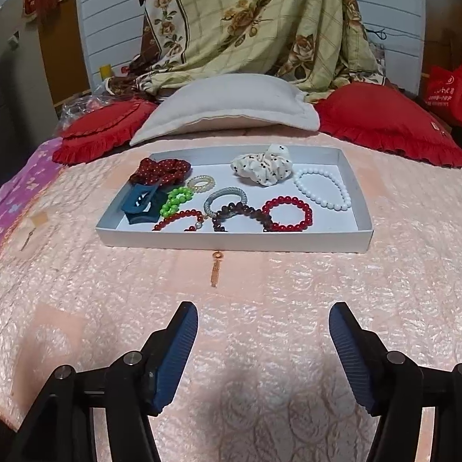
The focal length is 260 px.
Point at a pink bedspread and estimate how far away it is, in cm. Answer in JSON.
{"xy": [298, 292], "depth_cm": 24.3}
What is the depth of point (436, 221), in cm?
30.5
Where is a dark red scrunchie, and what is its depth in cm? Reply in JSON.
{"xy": [160, 170], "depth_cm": 37.9}
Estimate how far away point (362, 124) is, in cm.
48.3
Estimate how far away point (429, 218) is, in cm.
31.0
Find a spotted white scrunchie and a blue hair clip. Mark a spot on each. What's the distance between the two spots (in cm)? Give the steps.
Spotted white scrunchie: at (263, 165), depth ≈ 35.2 cm
Blue hair clip: at (141, 205), depth ≈ 32.3 cm
Gap across the image ≈ 17.8 cm
Depth gap = 35.2 − 32.3 = 2.9 cm
Distance = √(gap across the image² + depth gap²) = √(17.8² + 2.9²) = 18.0 cm
